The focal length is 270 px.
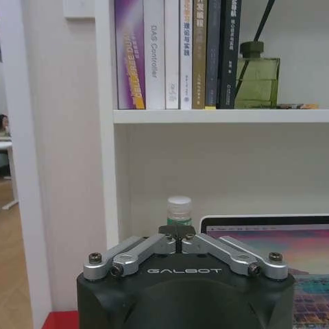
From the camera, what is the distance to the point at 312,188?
0.668m

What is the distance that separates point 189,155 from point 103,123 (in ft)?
0.992

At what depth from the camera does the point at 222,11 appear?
407 mm

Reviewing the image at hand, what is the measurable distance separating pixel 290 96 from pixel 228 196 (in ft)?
0.899

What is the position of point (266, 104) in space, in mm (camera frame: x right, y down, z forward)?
(186, -109, 491)

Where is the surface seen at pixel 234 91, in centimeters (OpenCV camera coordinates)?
(11.0, -11.5, 42.7)

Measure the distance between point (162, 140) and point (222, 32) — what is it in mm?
275

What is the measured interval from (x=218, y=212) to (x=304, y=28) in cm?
46.1

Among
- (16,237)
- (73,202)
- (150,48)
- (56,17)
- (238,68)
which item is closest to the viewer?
(150,48)

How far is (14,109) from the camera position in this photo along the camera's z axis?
59.9cm

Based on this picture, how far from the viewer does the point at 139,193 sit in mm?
647

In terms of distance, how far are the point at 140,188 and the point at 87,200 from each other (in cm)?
13.6

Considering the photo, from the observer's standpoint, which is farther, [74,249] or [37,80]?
[74,249]

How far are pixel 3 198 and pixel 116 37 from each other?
373.6cm

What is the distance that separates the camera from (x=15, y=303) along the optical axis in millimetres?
1566

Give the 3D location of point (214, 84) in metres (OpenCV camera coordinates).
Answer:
(0.078, -0.125, 0.423)

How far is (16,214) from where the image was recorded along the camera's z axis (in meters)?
2.914

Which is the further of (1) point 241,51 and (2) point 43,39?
(2) point 43,39

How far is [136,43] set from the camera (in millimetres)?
414

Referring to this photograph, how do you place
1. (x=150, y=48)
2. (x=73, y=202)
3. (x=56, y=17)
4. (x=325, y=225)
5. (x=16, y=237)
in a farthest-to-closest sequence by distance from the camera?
(x=16, y=237)
(x=73, y=202)
(x=56, y=17)
(x=150, y=48)
(x=325, y=225)

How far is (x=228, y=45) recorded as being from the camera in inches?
16.29

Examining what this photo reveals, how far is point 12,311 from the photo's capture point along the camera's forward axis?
4.973 ft

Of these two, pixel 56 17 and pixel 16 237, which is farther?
pixel 16 237
